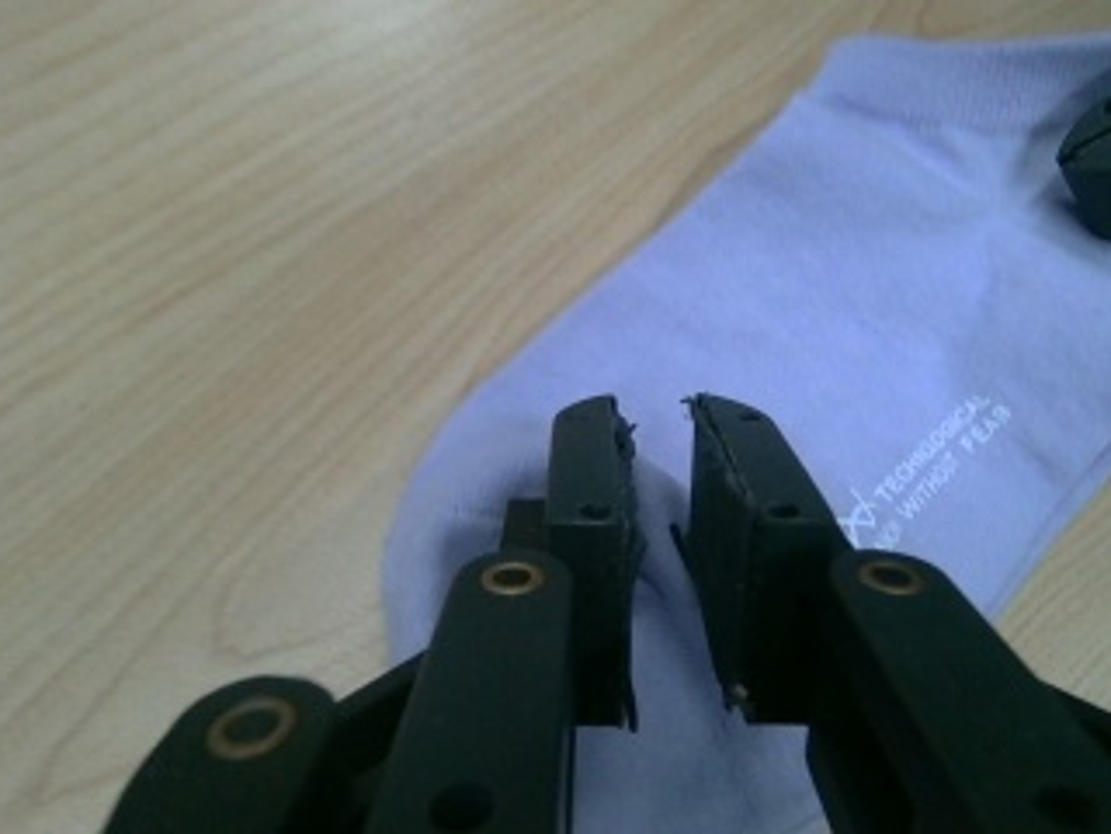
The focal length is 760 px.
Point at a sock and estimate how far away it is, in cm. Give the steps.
Position in the image: (880, 290)
Edge pixels: (663, 230), (1015, 585)
Apparent span = sqrt((1015 - 663)**2 + (585 - 230)**2) = 500 px
Actual span ~ 8.0 cm
Depth = focal length * actual span / apparent span = 760 * 8.0 / 500 = 12.2 cm
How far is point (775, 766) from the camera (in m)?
0.093
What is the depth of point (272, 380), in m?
0.130
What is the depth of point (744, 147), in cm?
15.9
